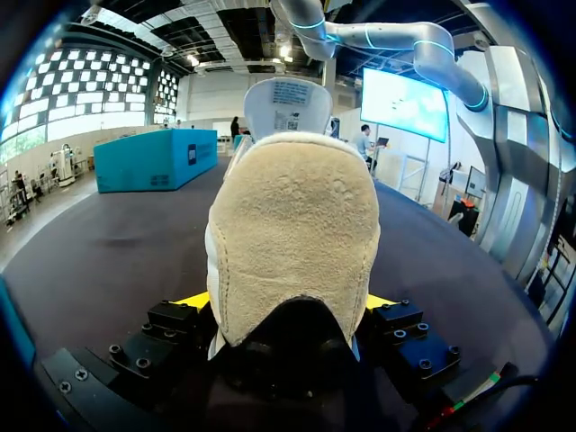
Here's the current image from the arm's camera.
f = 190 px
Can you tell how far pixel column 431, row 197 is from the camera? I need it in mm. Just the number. 2689
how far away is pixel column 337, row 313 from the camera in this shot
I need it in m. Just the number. 0.067
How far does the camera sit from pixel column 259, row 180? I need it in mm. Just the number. 65
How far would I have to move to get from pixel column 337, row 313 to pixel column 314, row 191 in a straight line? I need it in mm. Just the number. 48
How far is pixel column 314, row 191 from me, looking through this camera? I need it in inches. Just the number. 2.5
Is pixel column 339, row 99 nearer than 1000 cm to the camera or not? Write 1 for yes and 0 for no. 1
